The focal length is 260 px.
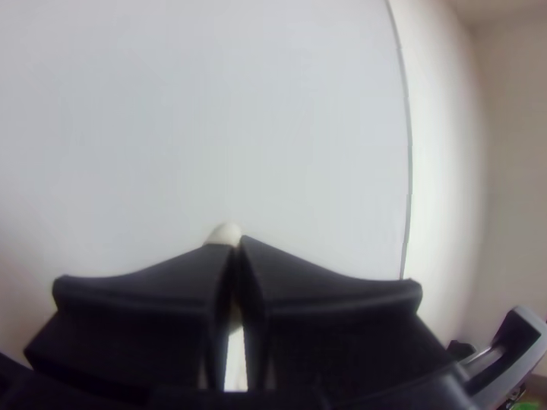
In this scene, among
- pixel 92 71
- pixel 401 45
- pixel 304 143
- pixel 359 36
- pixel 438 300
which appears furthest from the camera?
pixel 438 300

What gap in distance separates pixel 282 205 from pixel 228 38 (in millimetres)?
301

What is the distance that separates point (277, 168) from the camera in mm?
435

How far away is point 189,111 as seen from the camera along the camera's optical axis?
353 mm

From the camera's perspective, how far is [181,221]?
0.365 m

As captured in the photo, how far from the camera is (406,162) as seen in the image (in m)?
0.627

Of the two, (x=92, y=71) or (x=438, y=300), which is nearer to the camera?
(x=92, y=71)

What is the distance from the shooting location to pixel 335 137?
49.4 centimetres

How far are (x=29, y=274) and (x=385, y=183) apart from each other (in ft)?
2.388

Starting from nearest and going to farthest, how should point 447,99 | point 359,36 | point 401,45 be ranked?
1. point 359,36
2. point 401,45
3. point 447,99

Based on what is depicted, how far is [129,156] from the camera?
0.318 metres

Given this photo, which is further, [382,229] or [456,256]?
[456,256]

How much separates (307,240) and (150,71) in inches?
15.46

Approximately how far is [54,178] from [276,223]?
1.180ft

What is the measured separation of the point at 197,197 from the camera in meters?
0.374

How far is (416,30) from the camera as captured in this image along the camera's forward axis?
2.164ft

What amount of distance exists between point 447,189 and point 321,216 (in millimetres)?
614

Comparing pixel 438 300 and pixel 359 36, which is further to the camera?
pixel 438 300

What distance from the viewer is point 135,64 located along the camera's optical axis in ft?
0.989

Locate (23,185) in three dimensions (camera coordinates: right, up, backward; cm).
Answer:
(-34.6, 1.4, -24.0)

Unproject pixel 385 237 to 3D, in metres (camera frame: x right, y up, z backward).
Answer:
(0.281, -0.085, -0.608)

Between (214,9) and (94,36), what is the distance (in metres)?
0.209

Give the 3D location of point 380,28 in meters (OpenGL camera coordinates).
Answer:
(0.316, 0.468, -0.556)
